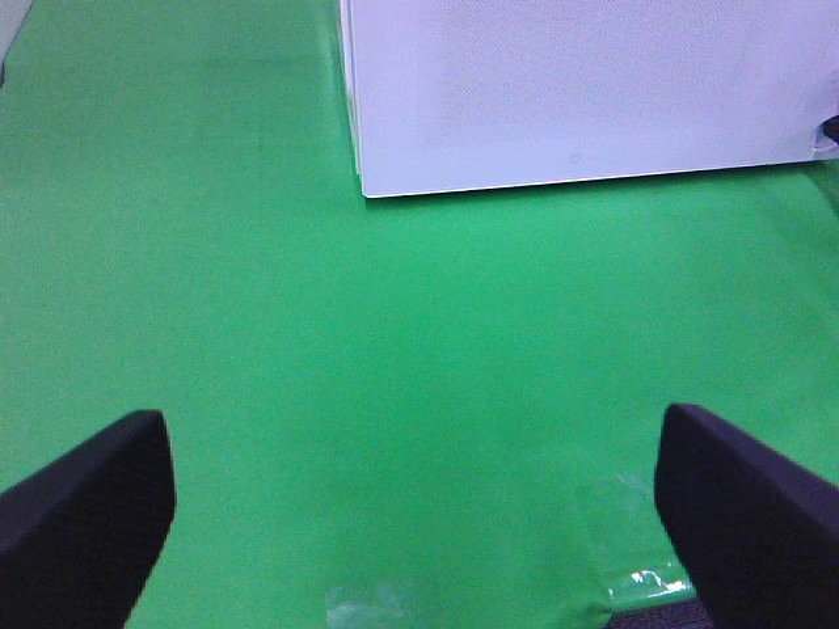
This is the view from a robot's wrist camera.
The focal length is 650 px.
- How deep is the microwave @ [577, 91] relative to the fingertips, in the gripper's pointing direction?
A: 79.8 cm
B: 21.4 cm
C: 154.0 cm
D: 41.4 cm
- D
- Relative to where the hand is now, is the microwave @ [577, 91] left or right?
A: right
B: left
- A
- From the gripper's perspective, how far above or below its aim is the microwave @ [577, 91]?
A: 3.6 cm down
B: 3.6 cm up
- B
